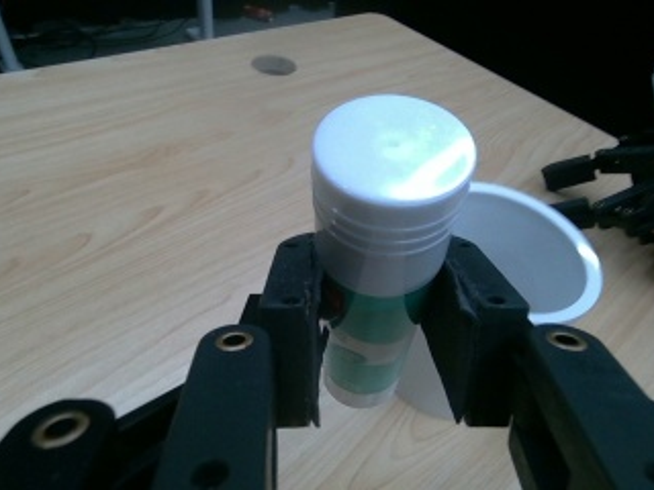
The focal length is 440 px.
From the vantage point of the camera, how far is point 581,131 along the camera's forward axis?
1.608ft

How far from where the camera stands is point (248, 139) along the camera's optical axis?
1.264 ft

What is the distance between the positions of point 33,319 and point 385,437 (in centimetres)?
20.0

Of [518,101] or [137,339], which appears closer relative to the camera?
[137,339]

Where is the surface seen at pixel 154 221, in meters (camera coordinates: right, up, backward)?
(-0.119, 0.016, -0.304)

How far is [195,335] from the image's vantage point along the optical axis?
249mm

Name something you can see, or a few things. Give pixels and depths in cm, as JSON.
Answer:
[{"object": "white-capped green bottle", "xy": [385, 235], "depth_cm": 7.1}, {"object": "white cup", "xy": [540, 254], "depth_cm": 22.1}]

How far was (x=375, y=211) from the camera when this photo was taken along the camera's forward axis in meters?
0.068

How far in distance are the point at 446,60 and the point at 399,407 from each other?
0.486 meters

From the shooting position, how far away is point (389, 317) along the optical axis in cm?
8.8

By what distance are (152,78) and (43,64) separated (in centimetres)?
155.6

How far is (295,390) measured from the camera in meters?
0.076

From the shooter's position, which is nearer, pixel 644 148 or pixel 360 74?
pixel 644 148

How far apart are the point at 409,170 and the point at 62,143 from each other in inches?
14.19

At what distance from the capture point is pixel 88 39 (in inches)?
68.85

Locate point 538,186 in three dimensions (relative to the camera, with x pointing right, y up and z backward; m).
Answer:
(0.193, 0.053, -0.402)

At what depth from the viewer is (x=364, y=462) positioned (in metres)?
0.216

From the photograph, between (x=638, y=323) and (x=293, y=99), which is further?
(x=293, y=99)
